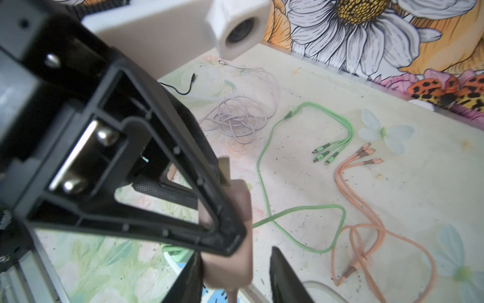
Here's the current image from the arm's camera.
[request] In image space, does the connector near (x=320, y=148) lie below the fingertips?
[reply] no
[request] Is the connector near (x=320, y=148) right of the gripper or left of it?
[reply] right
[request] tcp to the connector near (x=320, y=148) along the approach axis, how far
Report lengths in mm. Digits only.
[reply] 259
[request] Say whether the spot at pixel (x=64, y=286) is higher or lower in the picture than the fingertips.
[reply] lower
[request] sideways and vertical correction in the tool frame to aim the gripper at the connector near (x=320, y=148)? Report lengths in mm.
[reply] right by 168, then down by 52
